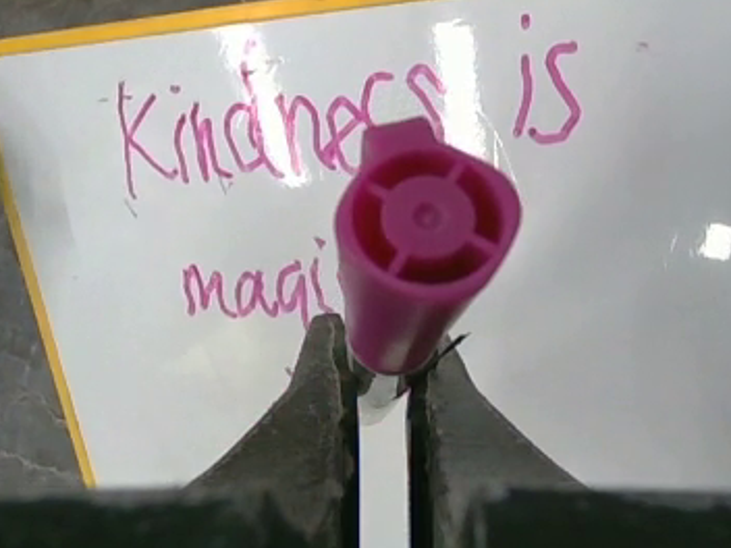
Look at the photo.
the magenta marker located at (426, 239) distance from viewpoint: 6.1 cm
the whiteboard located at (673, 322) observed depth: 21.2 cm
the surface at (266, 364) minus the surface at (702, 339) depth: 7.7 cm
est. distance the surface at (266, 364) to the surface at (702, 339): 14.6 cm
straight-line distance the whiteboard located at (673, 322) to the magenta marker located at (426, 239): 17.1 cm
